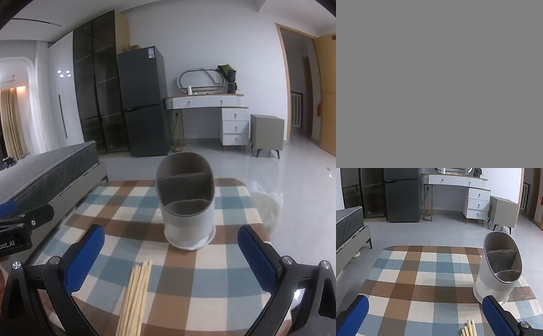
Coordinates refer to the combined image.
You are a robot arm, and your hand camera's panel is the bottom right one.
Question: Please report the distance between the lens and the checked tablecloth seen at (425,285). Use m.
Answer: Roughly 0.398 meters.

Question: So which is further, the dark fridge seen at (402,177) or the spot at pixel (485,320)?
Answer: The dark fridge seen at (402,177).

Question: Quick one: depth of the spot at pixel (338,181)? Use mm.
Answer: Roughly 1501 millimeters.

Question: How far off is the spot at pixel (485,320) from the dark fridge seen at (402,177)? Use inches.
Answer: Roughly 71.4 inches.

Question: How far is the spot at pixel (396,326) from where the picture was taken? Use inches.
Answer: Roughly 10.5 inches.

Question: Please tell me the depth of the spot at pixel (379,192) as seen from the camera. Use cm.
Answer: Roughly 171.5 centimeters.

